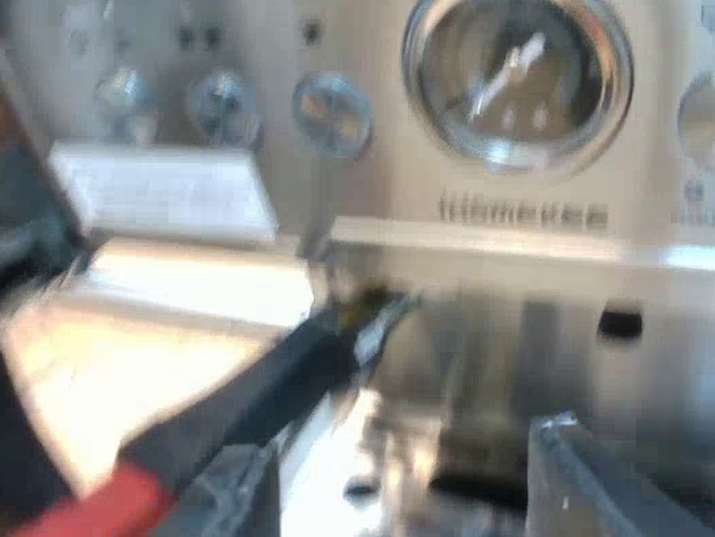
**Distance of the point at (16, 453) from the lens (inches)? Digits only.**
8.7

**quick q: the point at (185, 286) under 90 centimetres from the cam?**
Yes

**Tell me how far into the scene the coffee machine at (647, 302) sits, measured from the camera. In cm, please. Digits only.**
18.4

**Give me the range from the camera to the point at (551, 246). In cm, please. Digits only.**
18.8

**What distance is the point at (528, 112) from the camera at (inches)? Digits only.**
6.8

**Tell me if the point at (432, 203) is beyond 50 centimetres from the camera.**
No

